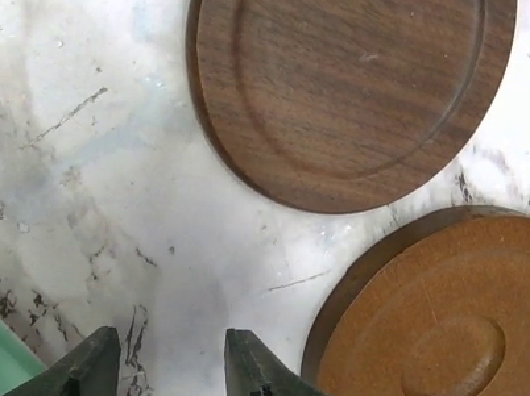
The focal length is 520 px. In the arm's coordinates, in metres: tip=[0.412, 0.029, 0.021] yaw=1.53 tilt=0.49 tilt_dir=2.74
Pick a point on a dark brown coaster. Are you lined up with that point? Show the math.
Dark brown coaster: at (459, 322)
Spot straight below the gripper: (161, 315)
Offset right in the picture ≈ 0.101 m
Offset up in the picture ≈ -0.010 m
Picture right, in the arm's axes = (cos(yaw), sin(yaw)) = (cos(1.53), sin(1.53)) = (0.041, 0.999)
Picture up, in the arm's axes = (-sin(yaw), cos(yaw)) = (-0.999, 0.041)
Move = offset right × picture right + offset up × picture up = 0.101 × (0.041, 0.999) + (-0.010) × (-0.999, 0.041) = (0.014, 0.100) m
Target = tip + move = (0.412, 0.029) + (0.014, 0.100) = (0.426, 0.129) m
Length of the move = √(0.014² + 0.100²) = 0.101 m
Lined up (within 0.02 m)? 0.101 ≥ 0.02, so no
